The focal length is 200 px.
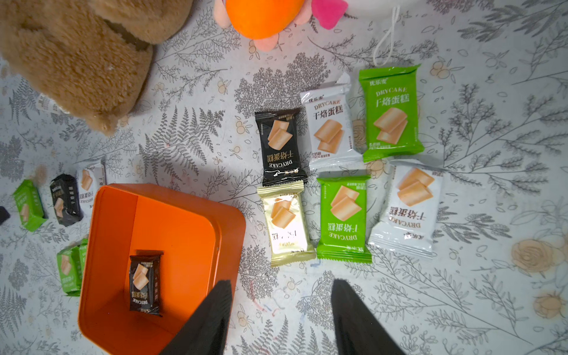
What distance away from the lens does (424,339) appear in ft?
0.627

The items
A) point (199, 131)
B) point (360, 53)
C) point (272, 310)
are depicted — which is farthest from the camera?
point (199, 131)

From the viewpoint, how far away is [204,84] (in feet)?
0.896

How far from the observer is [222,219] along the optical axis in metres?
0.210

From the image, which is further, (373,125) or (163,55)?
(163,55)

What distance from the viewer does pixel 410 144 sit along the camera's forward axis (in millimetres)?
186

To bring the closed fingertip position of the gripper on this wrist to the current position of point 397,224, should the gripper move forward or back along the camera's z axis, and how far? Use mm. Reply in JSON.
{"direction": "forward", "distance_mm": 92}

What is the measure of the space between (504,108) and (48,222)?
682mm

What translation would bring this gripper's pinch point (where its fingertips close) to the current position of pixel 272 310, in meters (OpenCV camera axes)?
(-0.011, 0.097, 0.143)

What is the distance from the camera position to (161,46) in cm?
29.7

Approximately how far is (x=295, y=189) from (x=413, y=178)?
4.38 inches

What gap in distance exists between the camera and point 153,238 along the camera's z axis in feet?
0.956

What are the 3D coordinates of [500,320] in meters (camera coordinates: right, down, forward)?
(0.193, 0.117, 0.175)

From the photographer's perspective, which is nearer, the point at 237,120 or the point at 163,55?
the point at 237,120

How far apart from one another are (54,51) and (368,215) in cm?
37.2

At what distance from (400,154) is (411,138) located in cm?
1.6

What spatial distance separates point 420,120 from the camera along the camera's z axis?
19.5 centimetres

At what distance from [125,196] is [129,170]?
4.8 cm

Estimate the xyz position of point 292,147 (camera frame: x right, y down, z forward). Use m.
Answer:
(0.013, -0.030, 0.217)

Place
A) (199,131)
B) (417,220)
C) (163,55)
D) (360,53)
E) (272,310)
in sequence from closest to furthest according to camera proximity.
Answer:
(417,220) → (360,53) → (272,310) → (199,131) → (163,55)

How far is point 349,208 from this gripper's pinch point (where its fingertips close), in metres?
0.126

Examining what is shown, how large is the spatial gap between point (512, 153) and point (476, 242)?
0.079m

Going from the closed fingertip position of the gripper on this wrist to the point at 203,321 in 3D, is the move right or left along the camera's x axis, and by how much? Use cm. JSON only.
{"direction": "left", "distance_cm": 2.7}

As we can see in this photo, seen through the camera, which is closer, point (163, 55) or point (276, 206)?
point (276, 206)

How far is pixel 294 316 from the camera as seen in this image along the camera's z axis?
0.753 feet

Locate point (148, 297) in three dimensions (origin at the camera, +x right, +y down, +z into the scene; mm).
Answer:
(-181, 153, 272)

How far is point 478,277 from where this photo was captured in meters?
0.180
